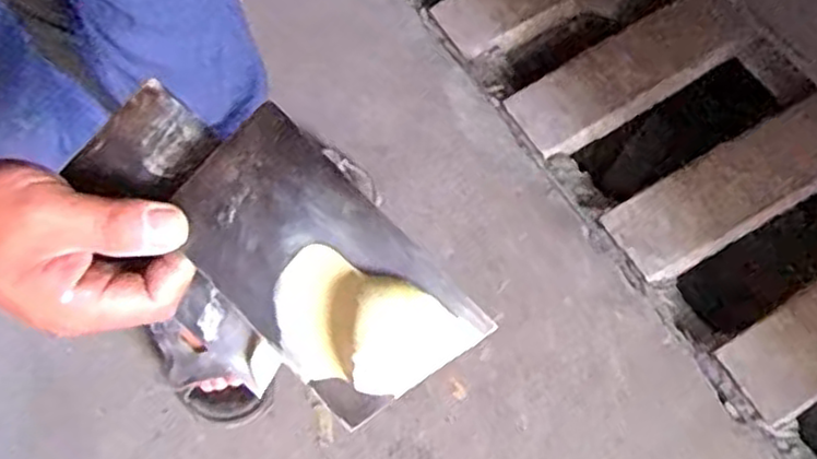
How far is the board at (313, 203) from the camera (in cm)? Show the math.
Edges: (253, 113), (478, 343)
Real size ≈ 13.3 cm
Size in the image = √((478 - 253)² + (343 - 113)²) = 322 px
Focal length ≈ 780 px
Distance from the camera = focal length × real size / size in the image = 780 × 13.3 / 322 = 32.2 cm
